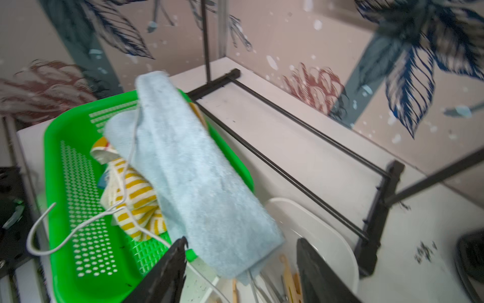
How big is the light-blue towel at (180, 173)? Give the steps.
Physical span ≈ 26.7 cm
Endpoints: (139, 117), (256, 275)
Span in the image = √((256 − 139)² + (275 − 117)²) = 197 px
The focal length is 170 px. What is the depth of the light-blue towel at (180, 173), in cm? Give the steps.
Distance = focal length × physical span ÷ span in the image = 170 × 26.7 ÷ 197 = 23.0 cm
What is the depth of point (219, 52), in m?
0.820
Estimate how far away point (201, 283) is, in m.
0.273
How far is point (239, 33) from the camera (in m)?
0.725
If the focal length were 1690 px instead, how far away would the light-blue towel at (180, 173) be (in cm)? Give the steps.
Distance = focal length × physical span ÷ span in the image = 1690 × 26.7 ÷ 197 = 229.1 cm
